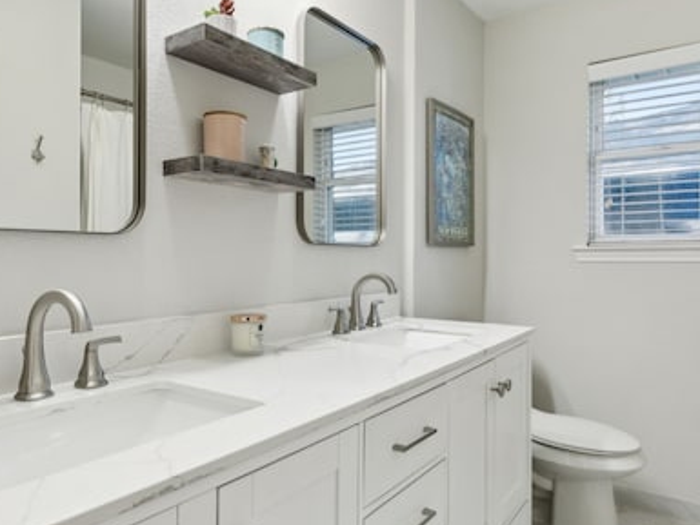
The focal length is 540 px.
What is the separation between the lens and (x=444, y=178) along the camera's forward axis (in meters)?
2.49

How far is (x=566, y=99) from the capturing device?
2667mm

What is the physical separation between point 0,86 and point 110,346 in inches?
21.7

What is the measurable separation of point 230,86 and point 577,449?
1.74 m

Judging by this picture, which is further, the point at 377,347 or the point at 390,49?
the point at 390,49

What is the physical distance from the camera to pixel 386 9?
85.8 inches

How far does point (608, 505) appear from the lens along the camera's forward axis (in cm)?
212

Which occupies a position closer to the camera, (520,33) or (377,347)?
(377,347)

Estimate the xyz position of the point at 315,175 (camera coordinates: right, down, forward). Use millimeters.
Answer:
(-116, -290, 1788)

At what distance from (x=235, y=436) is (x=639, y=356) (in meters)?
2.29

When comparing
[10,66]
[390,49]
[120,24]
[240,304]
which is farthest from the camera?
[390,49]

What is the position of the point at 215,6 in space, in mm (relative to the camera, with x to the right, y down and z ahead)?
(-362, -688, 1434)

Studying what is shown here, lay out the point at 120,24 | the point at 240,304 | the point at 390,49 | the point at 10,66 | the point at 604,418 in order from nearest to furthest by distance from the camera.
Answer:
the point at 10,66 → the point at 120,24 → the point at 240,304 → the point at 390,49 → the point at 604,418

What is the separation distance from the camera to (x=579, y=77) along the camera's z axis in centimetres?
264

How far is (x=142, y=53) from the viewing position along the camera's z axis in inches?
49.0

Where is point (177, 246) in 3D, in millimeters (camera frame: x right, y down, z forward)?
(-432, -42, 1343)

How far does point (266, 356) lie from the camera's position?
1377 mm

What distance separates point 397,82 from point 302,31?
0.61 metres

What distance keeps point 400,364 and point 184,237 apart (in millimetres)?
622

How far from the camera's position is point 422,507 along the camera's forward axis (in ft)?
3.92

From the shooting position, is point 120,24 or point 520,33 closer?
point 120,24

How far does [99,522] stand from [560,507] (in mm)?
2044

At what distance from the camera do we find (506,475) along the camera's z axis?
1.68 metres
